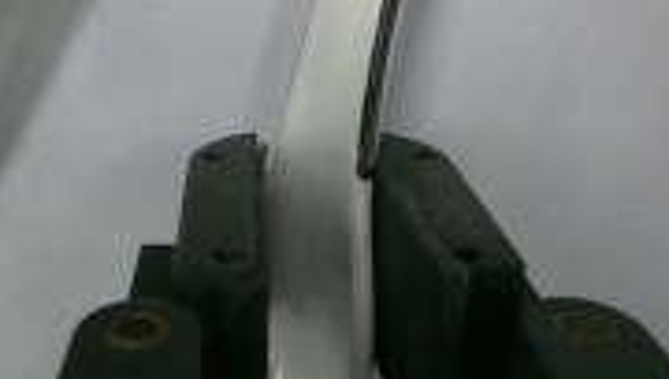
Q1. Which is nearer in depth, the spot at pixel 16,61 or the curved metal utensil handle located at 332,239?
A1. The curved metal utensil handle located at 332,239, I think.

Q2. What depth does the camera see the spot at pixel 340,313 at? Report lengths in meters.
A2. 0.095 meters, roughly.

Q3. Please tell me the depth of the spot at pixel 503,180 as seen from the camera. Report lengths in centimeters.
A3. 11.4 centimeters or so.

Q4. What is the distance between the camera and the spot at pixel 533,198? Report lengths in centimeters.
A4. Around 11.4 centimeters.

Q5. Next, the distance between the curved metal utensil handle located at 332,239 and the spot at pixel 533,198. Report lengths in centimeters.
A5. Estimated: 3.4 centimeters.

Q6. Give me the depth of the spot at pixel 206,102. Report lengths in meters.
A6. Around 0.115 meters.

